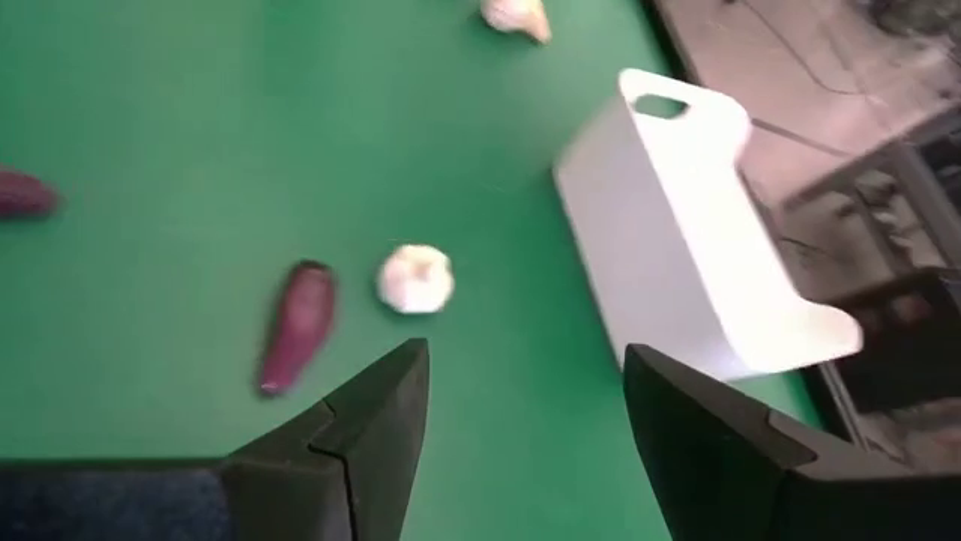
Operator: A crop window starts centred on the image; to move it farther from the purple eggplant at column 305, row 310, should it slide left or right?
(A) left
(B) right
Robot: B
Operator: Would cropping away the left half of this picture keep the purple eggplant in view?
(A) yes
(B) no
Robot: B
